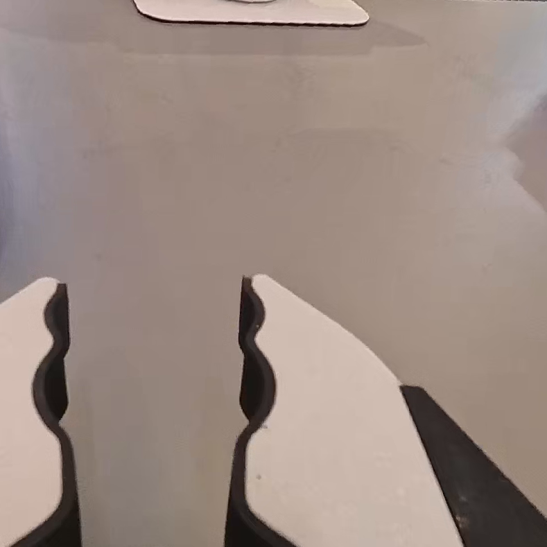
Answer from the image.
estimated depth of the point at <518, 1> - 73.2 centimetres
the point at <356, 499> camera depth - 7.4 centimetres
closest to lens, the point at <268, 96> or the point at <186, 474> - the point at <186, 474>
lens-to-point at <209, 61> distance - 45.9 centimetres
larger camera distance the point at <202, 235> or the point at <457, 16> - the point at <457, 16>
